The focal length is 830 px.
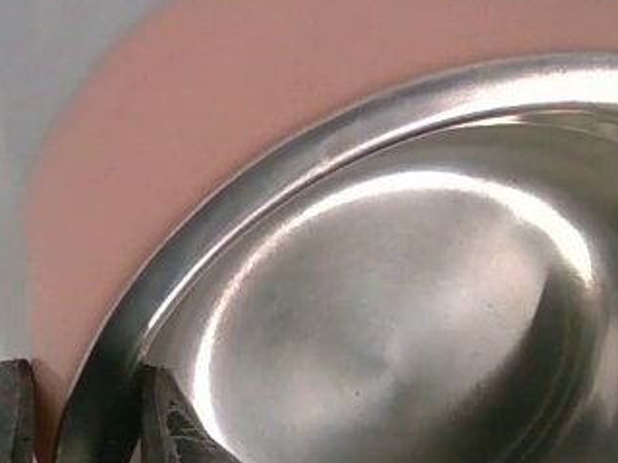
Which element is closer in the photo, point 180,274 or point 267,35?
point 180,274

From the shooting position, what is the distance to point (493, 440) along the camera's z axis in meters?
0.195

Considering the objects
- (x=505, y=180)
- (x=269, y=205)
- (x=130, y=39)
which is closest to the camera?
(x=269, y=205)

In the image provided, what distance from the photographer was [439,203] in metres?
0.175

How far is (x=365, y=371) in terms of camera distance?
184 millimetres

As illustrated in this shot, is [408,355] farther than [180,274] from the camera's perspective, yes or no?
Yes

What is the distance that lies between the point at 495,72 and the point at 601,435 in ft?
0.325

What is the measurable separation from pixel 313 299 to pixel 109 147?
5.3 centimetres

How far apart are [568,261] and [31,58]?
0.115m

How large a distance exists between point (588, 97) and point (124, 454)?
0.289ft

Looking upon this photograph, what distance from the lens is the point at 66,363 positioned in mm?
129

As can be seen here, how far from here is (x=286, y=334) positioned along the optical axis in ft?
0.582

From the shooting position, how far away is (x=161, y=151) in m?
0.155

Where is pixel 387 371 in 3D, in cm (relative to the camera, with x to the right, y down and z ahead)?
(1.6, 3.0, 18.5)

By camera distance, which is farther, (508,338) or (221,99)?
(508,338)

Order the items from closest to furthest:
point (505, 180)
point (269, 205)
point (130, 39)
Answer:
point (269, 205) → point (130, 39) → point (505, 180)

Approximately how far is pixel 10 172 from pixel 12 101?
0.046ft

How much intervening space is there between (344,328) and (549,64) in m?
0.072

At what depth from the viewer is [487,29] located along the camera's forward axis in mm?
158

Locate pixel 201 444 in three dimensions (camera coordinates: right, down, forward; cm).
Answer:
(-1.3, 2.7, 10.3)

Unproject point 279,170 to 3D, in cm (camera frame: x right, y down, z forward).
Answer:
(-0.5, -0.9, 12.4)

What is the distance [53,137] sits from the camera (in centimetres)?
15.3

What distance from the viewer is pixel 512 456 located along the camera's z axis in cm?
19.6
